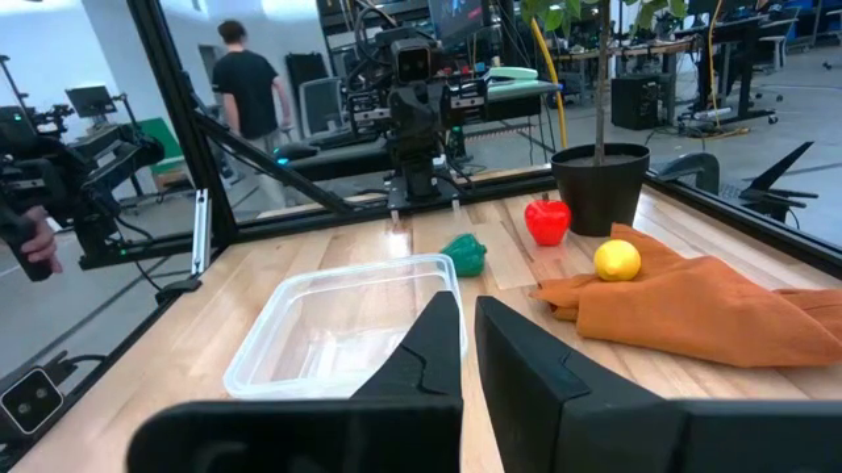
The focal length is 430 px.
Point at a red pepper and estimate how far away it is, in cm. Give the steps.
Location: (547, 212)
Edge pixels: (547, 200), (547, 245)
Span in the image = 245 - 200 = 45 px
Actual span ≈ 5.6 cm
Depth = focal length * actual span / span in the image = 430 * 5.6 / 45 = 53.5 cm
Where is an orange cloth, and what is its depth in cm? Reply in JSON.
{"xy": [691, 310], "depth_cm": 33.0}
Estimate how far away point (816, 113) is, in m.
3.670
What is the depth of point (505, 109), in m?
1.057
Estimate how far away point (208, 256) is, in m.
0.697
